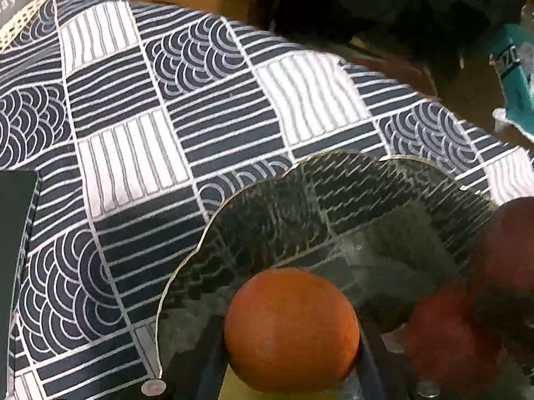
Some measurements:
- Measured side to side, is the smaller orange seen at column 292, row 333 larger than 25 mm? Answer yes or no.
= Yes
